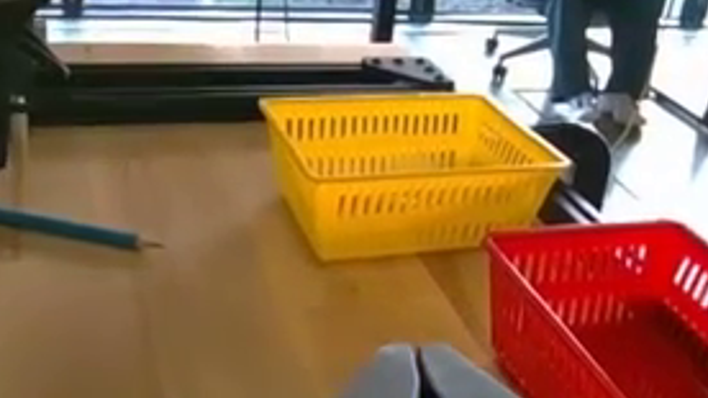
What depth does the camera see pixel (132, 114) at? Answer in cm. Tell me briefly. Looks like 58.9 cm.
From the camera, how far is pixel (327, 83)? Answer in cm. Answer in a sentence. The camera is 67.8 cm from pixel (327, 83).
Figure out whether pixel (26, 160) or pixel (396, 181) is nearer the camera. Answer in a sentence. Pixel (396, 181) is nearer the lens.
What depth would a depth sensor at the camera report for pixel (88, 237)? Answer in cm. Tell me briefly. About 44.5 cm.
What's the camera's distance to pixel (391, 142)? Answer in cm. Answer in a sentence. That's 53.6 cm.
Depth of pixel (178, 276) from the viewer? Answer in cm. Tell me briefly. Close to 42.7 cm.
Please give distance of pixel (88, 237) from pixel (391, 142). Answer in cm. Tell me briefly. About 19.8 cm apart.
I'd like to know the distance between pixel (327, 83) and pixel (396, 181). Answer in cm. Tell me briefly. Around 26.2 cm, point to point.
